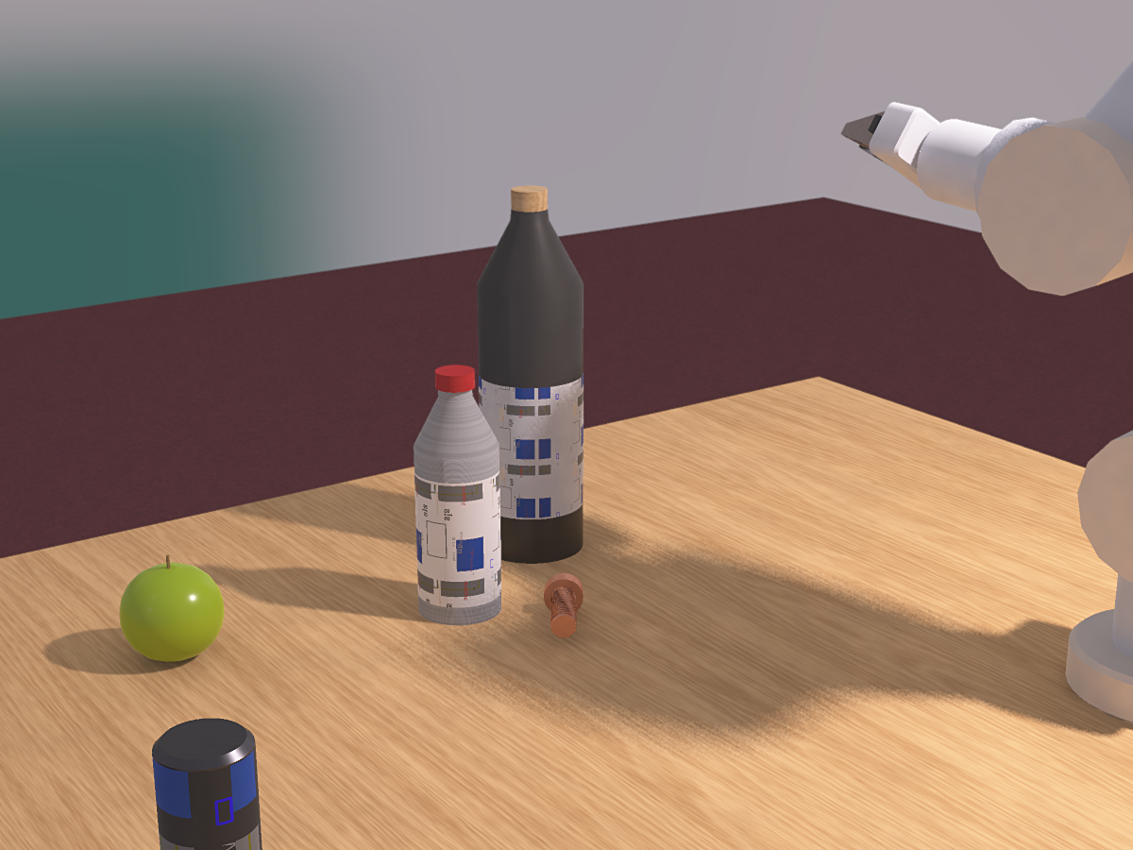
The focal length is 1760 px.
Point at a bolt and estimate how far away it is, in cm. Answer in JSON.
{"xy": [563, 603], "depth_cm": 134.9}
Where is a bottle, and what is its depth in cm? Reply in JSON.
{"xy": [457, 506], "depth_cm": 133.8}
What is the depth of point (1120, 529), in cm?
119.4
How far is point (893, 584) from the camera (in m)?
1.44
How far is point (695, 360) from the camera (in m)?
5.07
